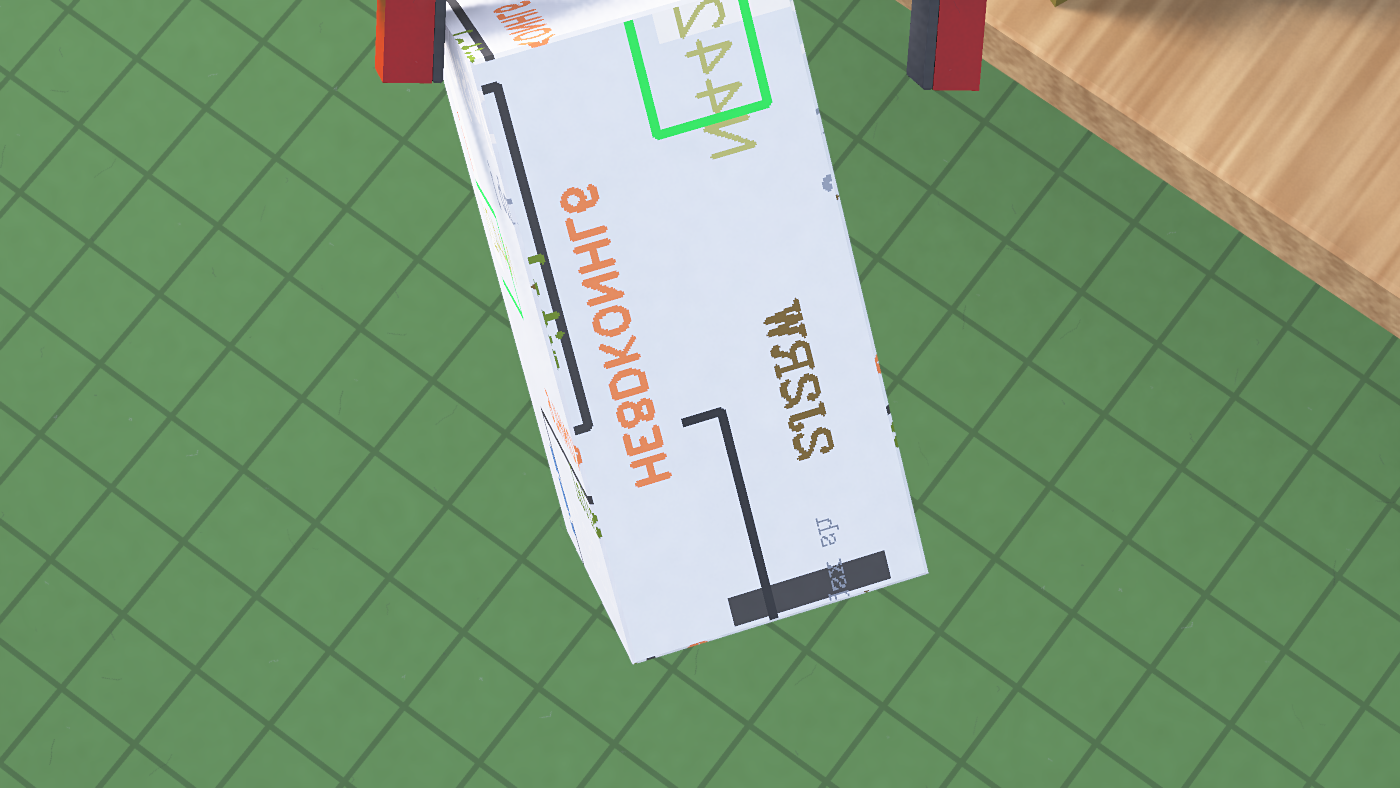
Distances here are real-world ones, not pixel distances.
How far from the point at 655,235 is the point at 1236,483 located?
1.20m

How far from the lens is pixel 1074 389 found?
6.117 ft

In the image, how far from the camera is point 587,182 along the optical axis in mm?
682

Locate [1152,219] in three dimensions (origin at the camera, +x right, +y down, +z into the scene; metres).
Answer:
(0.237, -0.091, 1.894)

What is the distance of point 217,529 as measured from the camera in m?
1.85

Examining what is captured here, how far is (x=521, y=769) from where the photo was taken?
5.921 feet

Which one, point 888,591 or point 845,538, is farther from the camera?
point 888,591

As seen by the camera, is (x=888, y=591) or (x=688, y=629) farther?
(x=888, y=591)

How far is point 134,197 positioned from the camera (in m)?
1.91

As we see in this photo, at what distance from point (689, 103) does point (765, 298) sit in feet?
0.14

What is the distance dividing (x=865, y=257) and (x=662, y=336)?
47.27 inches

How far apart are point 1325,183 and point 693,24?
42.7 cm

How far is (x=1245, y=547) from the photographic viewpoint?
183.6 cm

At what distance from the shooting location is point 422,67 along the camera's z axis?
2.307 feet

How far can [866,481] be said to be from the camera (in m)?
0.71

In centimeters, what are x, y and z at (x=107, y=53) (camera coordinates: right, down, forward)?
(-31.7, -18.2, 193.6)

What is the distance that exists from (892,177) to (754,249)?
1.22 metres

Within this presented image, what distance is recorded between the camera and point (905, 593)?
6.007ft

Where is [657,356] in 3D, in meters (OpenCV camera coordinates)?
(-0.008, -0.007, 0.696)

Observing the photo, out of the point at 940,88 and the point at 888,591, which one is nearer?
the point at 940,88

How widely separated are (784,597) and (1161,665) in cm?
112.5
